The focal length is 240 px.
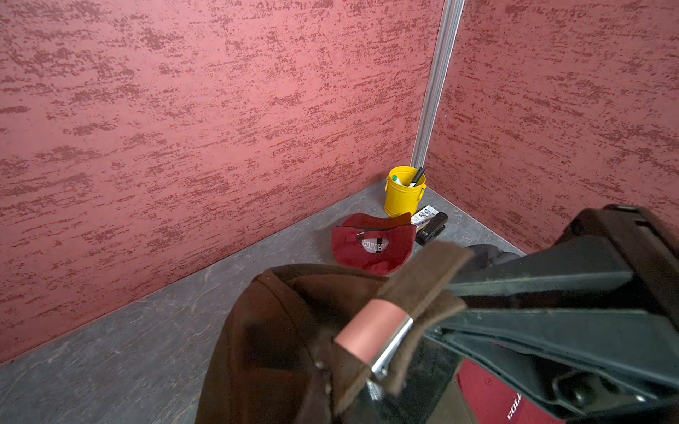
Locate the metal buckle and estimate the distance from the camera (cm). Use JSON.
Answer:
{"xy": [371, 337], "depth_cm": 7.8}

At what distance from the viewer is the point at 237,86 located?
42.2 centimetres

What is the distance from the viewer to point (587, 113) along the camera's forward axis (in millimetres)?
465

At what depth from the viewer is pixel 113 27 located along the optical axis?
30.7 cm

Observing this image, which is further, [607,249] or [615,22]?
[615,22]

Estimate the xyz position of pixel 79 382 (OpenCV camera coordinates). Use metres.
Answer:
(-0.456, 0.285, 0.421)

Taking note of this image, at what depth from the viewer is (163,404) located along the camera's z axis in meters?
0.397

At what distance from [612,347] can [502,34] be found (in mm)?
676

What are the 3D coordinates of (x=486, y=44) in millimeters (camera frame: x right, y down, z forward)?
(356, -371, 568)

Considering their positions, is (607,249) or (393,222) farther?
(393,222)

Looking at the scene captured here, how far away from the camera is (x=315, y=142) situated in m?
0.582

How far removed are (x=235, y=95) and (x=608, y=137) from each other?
27.67 inches

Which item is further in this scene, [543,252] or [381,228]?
[381,228]

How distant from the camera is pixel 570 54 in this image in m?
0.457

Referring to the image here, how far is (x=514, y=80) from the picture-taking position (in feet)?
1.796

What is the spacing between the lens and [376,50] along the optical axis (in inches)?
21.33

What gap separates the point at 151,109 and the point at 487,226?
2.826 ft

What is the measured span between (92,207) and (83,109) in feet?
0.518
